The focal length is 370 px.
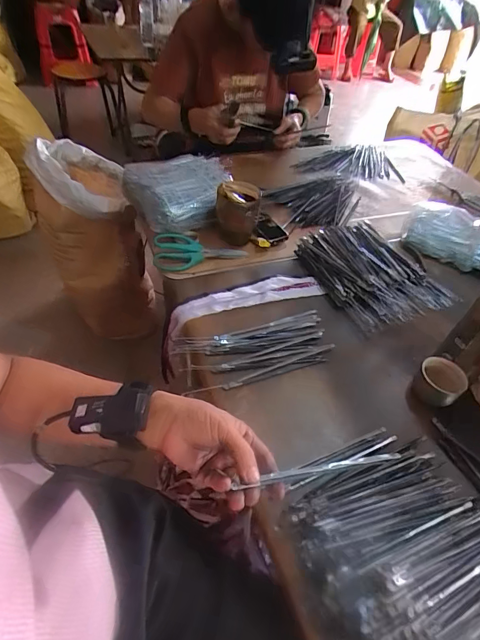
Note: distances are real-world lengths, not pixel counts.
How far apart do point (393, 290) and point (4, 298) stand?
5.544ft

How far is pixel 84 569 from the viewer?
0.336 m

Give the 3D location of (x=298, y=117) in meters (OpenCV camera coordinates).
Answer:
(0.157, -0.544, 0.998)

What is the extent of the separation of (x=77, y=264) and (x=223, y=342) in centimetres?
71.1

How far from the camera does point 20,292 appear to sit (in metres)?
1.684

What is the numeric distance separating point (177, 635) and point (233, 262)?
0.559 m

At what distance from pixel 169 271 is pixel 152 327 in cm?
67.5

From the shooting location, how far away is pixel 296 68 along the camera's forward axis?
2.711ft

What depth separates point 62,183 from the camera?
0.951m

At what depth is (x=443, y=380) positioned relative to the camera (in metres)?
0.546

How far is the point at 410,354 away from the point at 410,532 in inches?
10.99

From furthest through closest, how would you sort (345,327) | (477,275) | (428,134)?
(428,134), (477,275), (345,327)

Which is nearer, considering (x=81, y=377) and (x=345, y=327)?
(x=81, y=377)

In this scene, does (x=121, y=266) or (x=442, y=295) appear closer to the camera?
(x=442, y=295)

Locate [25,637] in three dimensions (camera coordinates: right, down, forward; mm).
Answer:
(-151, 223, 260)

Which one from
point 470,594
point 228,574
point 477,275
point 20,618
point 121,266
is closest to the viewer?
point 20,618

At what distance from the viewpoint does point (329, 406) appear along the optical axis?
529mm

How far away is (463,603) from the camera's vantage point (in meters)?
0.348

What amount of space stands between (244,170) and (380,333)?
24.48 inches

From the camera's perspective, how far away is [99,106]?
218.5cm

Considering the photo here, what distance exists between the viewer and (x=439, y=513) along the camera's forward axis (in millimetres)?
417

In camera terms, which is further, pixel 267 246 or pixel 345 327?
pixel 267 246

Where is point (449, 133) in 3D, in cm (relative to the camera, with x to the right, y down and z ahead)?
(80.4, -71.7, 142.5)
